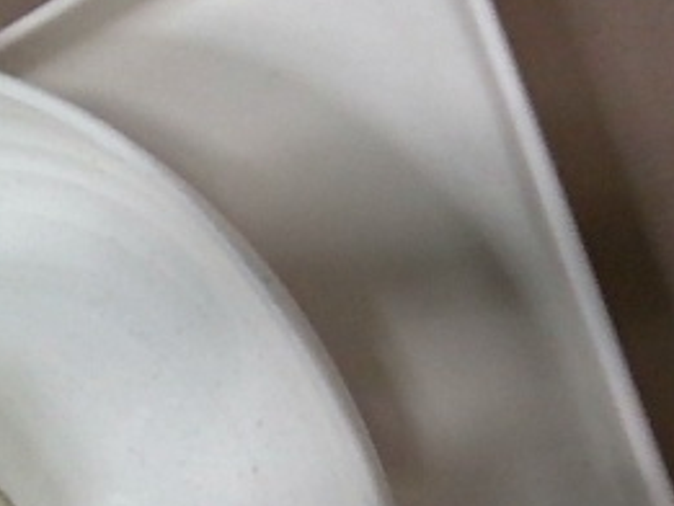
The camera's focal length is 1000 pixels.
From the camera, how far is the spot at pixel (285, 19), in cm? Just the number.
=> 17.9
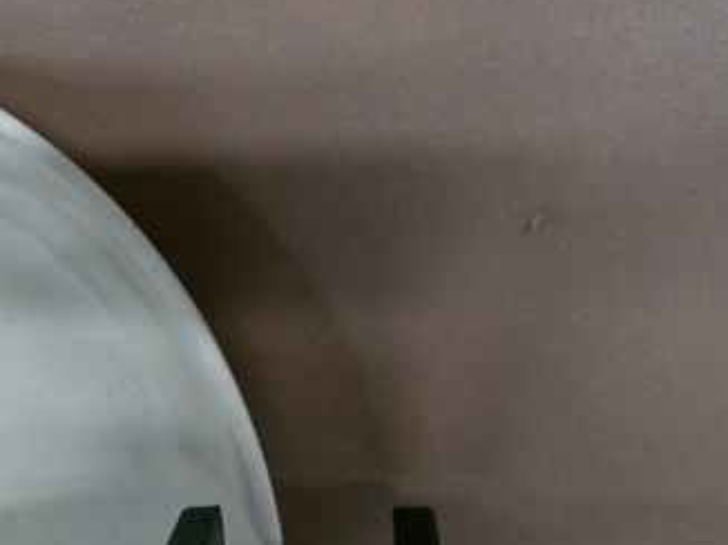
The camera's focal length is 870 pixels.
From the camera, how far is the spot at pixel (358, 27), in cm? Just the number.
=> 15.4
